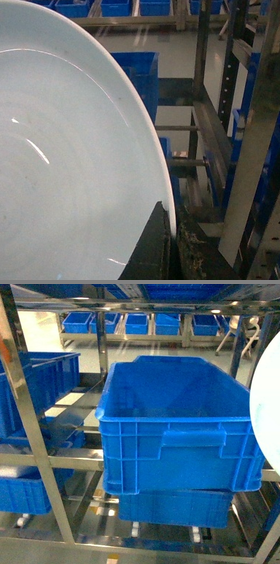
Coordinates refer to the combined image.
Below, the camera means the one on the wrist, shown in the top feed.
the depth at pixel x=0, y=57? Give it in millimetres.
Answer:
131 millimetres
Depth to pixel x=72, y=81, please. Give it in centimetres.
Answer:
11.7 centimetres
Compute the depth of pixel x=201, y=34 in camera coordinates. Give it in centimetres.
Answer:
101.8 centimetres
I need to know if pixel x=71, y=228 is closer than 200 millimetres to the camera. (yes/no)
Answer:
yes
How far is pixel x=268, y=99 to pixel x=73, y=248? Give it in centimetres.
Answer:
29.6 centimetres
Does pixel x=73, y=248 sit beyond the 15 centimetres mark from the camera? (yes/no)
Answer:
no
